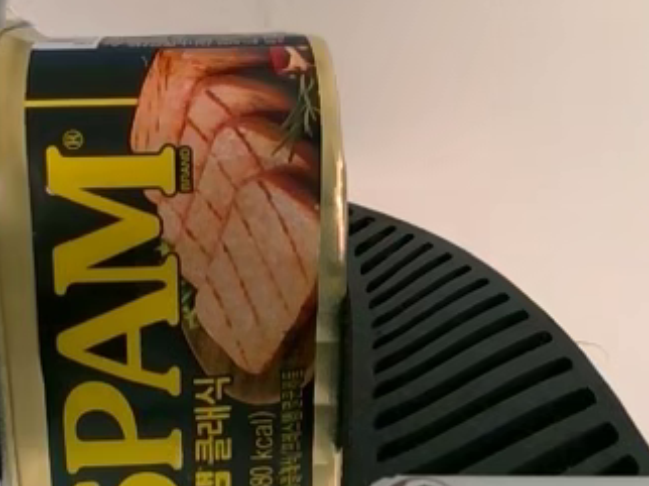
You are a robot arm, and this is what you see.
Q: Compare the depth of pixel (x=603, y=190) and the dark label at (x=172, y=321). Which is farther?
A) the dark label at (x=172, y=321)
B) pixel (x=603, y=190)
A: B
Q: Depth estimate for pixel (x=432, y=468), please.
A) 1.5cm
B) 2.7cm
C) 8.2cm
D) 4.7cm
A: C
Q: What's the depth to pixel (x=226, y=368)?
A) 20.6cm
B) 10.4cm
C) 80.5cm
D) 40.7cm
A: B
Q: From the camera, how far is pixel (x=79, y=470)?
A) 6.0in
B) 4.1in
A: B
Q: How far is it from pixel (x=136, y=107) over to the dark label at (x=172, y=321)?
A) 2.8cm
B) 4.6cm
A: A
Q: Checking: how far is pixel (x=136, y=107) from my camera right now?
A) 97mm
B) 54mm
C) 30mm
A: A
